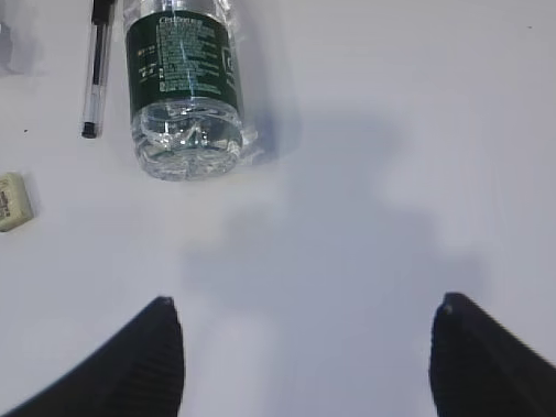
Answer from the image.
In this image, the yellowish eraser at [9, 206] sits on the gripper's left.
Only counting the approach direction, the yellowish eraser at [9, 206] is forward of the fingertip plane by 21.2 cm.
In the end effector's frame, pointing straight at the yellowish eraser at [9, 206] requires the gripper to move down.
